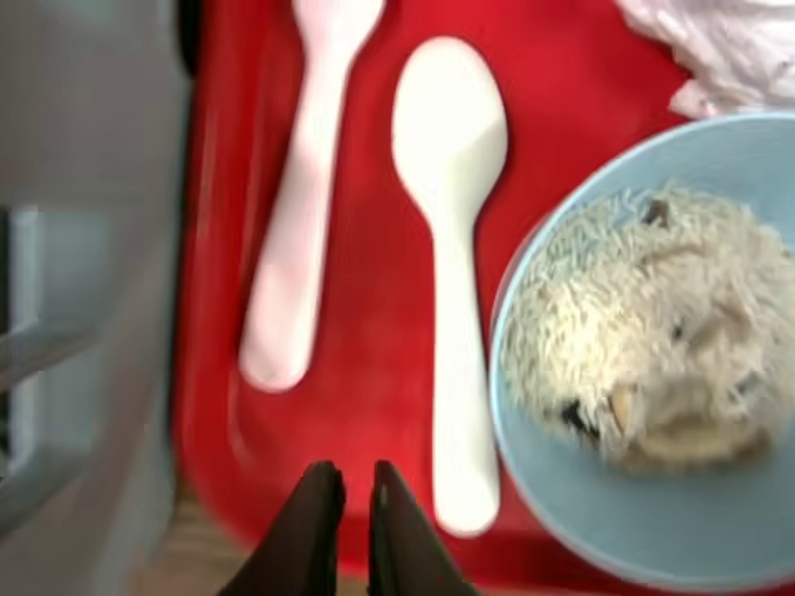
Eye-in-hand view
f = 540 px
sideways alignment to the red tray at 373,100	Right 5 mm
side offset from the jaws to the white spoon at 454,249	Right 31 mm
closer to gripper tips (the fork at 303,199, the pale blue bowl at 688,331)	The fork
gripper approach distance the white spoon at 454,249	87 mm
the red tray at 373,100 axial distance ahead of gripper	102 mm
